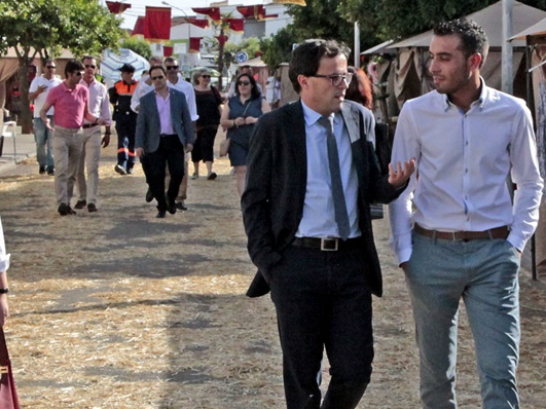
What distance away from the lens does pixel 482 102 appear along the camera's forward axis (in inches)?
204

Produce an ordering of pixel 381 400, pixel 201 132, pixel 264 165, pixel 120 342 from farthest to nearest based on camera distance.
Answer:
pixel 201 132
pixel 120 342
pixel 381 400
pixel 264 165

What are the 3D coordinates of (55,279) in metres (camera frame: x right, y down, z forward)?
(-1.87, 0.64, 11.32)

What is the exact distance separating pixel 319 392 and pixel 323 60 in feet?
4.16

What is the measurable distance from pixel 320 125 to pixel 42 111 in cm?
1326

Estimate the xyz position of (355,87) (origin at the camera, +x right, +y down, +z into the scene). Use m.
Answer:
(0.37, -0.53, 6.01)

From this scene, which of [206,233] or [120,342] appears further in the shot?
[206,233]

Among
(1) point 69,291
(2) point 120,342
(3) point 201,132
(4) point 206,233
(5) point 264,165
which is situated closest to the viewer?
(5) point 264,165

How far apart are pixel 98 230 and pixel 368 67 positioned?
1502 cm

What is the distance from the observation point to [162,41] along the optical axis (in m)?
48.6

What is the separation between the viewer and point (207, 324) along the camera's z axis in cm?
940

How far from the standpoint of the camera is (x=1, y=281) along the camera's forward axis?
474 centimetres

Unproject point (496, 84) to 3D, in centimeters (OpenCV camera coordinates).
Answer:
(303, -163, 1830)

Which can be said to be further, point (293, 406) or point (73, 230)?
point (73, 230)

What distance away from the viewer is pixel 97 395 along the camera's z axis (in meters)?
7.22

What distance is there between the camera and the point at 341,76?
16.6 feet

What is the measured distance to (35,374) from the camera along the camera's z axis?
25.3 ft

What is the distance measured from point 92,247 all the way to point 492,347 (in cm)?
872

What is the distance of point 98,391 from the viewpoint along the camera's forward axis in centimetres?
731

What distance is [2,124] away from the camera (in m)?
27.7

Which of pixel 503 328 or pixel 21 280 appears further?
pixel 21 280

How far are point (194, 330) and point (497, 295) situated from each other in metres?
4.35

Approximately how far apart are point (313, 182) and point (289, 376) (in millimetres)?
746
